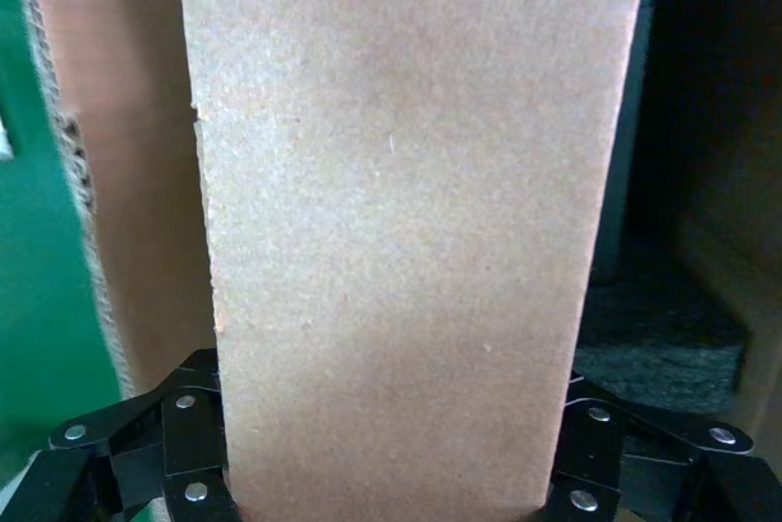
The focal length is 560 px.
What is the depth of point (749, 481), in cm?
9.5
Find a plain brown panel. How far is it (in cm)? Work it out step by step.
Location: (392, 282)
Opposite edges: (214, 286), (585, 286)
Size in pixels = 585 − 214 = 371 px
True size ≈ 5.6 cm
Distance from the camera = focal length × true size ÷ size in pixels = 560 × 5.6 ÷ 371 = 8.5 cm
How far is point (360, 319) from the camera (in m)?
0.087
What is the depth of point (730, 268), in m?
0.322
